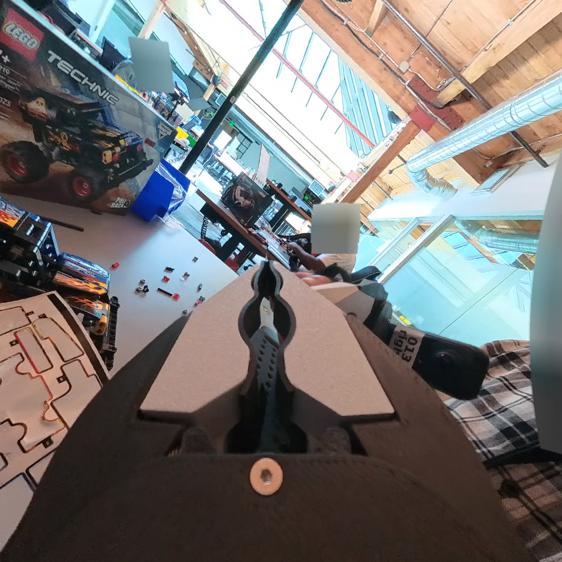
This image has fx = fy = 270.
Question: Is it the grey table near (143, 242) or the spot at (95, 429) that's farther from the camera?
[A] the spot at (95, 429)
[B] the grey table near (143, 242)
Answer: B

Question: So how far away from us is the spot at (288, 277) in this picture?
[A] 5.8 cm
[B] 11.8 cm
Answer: B

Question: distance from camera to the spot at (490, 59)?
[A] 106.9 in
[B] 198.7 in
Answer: A

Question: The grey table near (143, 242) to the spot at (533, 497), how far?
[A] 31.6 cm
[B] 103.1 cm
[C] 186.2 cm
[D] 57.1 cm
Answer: D

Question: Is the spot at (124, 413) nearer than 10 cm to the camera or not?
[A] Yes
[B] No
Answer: A

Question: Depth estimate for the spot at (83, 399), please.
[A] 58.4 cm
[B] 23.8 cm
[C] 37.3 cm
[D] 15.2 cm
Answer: D

